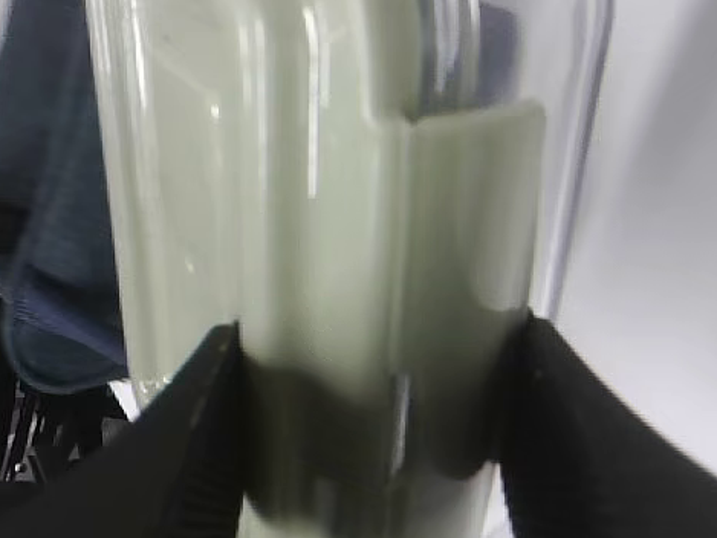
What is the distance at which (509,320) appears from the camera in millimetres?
101

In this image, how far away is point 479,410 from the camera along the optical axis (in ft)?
0.34

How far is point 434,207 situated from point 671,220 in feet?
0.75

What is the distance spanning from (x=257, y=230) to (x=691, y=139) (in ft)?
0.77

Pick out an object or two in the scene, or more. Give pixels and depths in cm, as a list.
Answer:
- lunch box (335, 176): 8.9 cm

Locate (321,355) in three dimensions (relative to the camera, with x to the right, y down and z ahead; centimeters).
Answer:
(-0.5, 1.1, 9.8)

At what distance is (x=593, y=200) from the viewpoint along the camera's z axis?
312 mm

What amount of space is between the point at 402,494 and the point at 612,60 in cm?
25.9

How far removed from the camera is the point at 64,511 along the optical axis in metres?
0.07

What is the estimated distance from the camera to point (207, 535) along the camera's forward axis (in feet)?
0.28

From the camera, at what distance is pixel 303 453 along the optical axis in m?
0.11

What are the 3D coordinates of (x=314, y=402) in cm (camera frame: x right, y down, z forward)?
(-0.6, 1.8, 10.2)

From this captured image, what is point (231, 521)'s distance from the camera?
9.9 centimetres

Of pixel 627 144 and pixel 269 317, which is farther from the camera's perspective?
pixel 627 144

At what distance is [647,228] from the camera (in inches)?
11.50

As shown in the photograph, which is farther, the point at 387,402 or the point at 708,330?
the point at 708,330

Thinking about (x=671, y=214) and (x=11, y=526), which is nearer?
(x=11, y=526)

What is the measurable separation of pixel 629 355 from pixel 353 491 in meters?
0.21
